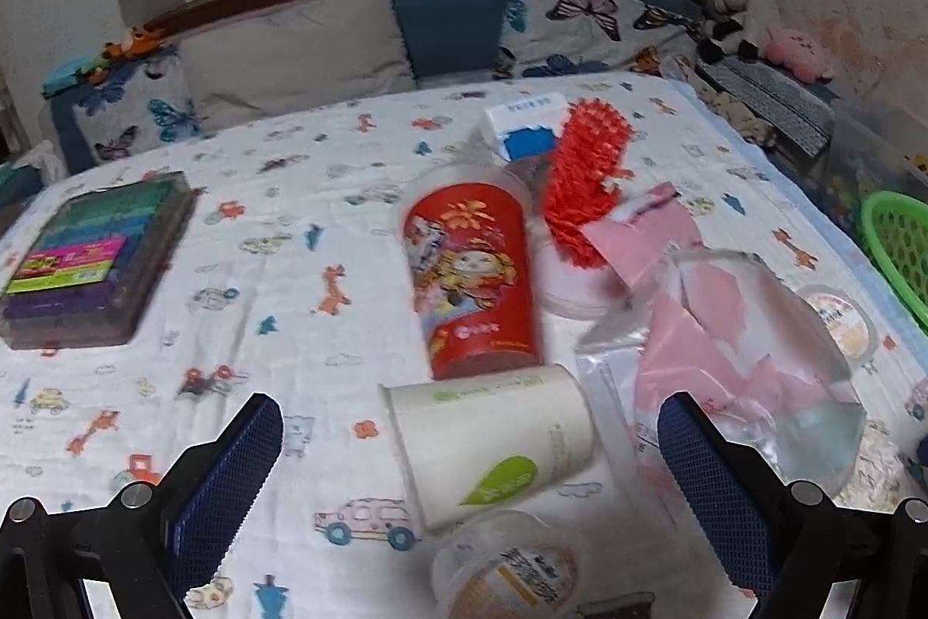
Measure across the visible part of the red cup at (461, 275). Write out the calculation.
True span ≈ 6.4 cm
Endpoints: (412, 283), (530, 265)
Apparent span = √((530 - 412)² + (283 - 265)²) = 119 px
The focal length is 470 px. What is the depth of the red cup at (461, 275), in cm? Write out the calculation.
Depth = focal length · true span / apparent span = 470 · 6.4 / 119 = 25.3 cm
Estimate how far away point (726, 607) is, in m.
0.148
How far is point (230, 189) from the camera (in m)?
0.451
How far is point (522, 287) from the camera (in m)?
0.241
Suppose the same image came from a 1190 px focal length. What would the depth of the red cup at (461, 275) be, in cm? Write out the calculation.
Depth = focal length · true span / apparent span = 1190 · 6.4 / 119 = 64.0 cm
